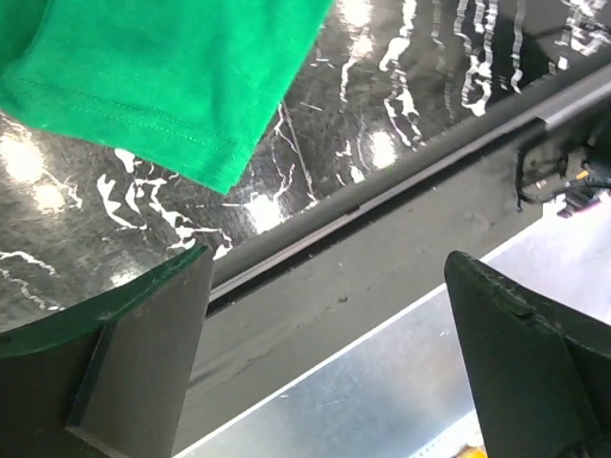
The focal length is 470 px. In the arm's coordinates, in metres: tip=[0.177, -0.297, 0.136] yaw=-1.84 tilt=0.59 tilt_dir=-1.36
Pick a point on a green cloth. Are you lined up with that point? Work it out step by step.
Green cloth: at (150, 32)
Spot straight below the gripper: (216, 126)
Error right in the image ≈ -0.023 m
Error up in the image ≈ 0.048 m
Image right, in the arm's axes = (cos(yaw), sin(yaw)) = (cos(-1.84), sin(-1.84)) = (-0.266, -0.964)
Image up, in the arm's axes = (-sin(yaw), cos(yaw)) = (0.964, -0.266)
Move = error right × image right + error up × image up = -0.023 × (-0.266, -0.964) + 0.048 × (0.964, -0.266) = (0.052, 0.009) m
New position = tip + move = (0.177, -0.297) + (0.052, 0.009) = (0.229, -0.288) m
Length of the move = √(0.052² + 0.009²) = 0.053 m
Lined up (within 0.02 m)? 0.053 ≥ 0.02, so no
